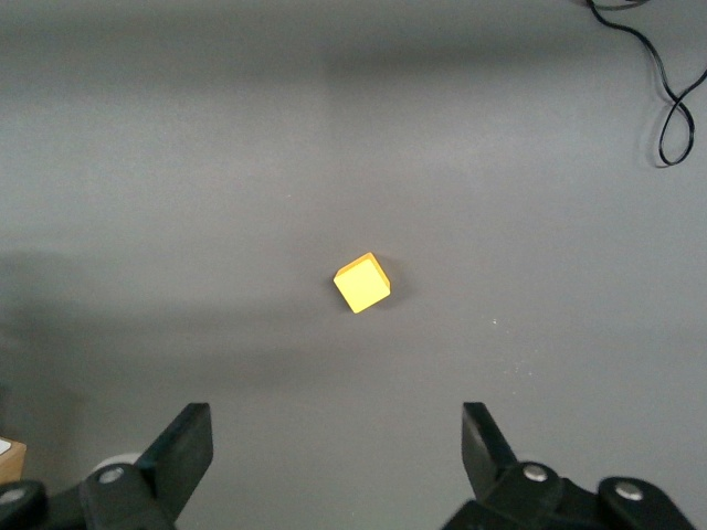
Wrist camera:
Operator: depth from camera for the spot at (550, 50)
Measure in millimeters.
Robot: 493 mm
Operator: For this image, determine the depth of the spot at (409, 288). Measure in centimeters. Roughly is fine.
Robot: 56 cm
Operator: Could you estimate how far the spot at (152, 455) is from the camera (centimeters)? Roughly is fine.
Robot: 12 cm
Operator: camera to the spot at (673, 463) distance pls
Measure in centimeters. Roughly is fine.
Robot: 58 cm
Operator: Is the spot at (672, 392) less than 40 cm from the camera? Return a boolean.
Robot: False
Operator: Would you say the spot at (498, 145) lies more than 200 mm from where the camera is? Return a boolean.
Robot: True
